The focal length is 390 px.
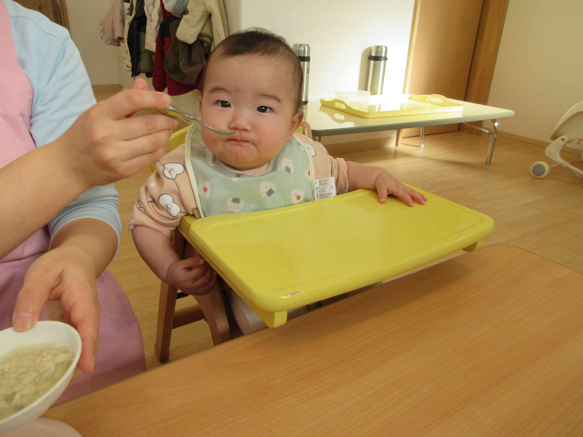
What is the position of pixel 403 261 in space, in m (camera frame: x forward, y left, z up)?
(0.51, -0.15, -0.06)

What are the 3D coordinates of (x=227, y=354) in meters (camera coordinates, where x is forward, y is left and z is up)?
(0.46, 0.07, -0.16)

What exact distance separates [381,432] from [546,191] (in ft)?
8.43

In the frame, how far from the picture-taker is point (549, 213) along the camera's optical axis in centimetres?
211

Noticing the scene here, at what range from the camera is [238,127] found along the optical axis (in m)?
0.72

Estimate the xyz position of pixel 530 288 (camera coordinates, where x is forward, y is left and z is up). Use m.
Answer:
(0.61, -0.37, -0.11)

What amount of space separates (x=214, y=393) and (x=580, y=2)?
147 inches

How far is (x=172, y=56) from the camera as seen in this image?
2.19 metres

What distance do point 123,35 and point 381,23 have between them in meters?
2.10

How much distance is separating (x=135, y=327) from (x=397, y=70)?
115 inches

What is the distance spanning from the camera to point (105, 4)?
5.01 metres

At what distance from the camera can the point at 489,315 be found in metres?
0.54

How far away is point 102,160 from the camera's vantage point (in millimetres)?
387

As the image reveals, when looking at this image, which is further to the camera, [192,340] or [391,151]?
[391,151]

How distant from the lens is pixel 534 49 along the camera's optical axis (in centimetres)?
323

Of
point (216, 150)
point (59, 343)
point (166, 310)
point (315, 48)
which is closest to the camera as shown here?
point (59, 343)

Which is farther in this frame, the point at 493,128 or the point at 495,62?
the point at 495,62

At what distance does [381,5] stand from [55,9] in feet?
13.6

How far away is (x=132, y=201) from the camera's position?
2096mm

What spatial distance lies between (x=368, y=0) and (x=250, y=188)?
246 centimetres

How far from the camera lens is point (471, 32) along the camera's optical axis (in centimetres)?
341

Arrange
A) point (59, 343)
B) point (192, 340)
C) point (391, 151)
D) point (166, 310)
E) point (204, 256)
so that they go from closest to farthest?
point (59, 343) < point (204, 256) < point (166, 310) < point (192, 340) < point (391, 151)

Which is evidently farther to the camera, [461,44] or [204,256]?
[461,44]
